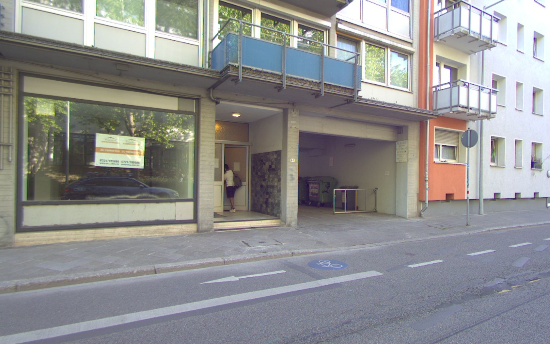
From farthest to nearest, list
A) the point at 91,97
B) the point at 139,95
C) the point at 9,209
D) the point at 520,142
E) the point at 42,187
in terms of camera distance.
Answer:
1. the point at 520,142
2. the point at 42,187
3. the point at 139,95
4. the point at 91,97
5. the point at 9,209

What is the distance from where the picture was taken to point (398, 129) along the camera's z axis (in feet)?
40.7

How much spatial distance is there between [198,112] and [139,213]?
9.00ft

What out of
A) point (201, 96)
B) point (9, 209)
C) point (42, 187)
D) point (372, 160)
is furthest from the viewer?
point (372, 160)

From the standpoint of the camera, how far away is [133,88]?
24.8ft

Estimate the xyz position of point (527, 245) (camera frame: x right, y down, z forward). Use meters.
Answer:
(6.05, 1.68, 7.47)

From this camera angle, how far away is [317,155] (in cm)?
1719

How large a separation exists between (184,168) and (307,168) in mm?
9973

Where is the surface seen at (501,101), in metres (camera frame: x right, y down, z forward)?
(10.75, -3.22, 14.93)

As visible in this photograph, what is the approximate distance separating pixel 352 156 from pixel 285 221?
21.7 feet

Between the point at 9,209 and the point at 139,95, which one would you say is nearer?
the point at 9,209

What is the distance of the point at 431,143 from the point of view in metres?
12.4

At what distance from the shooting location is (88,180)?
19263 millimetres

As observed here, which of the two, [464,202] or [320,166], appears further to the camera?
[320,166]

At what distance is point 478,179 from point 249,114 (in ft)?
33.8

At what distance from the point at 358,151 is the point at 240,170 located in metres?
5.79

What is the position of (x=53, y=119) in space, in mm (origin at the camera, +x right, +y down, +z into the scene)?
(-7544, -1713, 11259)

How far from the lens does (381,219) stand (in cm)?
1099

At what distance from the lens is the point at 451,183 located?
12998 millimetres

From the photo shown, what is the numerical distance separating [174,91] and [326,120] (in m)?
5.04

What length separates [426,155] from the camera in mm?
12236

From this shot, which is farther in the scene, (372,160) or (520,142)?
(520,142)

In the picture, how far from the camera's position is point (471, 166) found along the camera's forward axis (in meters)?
13.7
